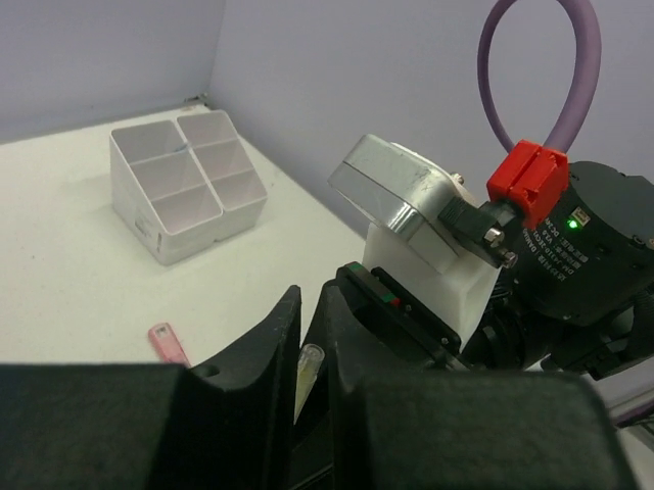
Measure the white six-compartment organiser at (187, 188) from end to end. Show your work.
Physical size ≈ 21.5 cm
Edges: (116, 209), (244, 149)
Size in the image = √((244 − 116)² + (209 − 149)²) = 141 px
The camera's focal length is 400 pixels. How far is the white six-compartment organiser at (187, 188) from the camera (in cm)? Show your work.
Distance from the camera = focal length × physical size ÷ size in the image = 400 × 21.5 ÷ 141 = 61.0 cm
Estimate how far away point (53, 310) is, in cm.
47.0
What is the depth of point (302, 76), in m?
0.77
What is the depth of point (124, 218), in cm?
58.7
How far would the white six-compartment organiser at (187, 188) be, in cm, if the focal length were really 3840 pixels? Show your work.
Distance from the camera = focal length × physical size ÷ size in the image = 3840 × 21.5 ÷ 141 = 585.5 cm
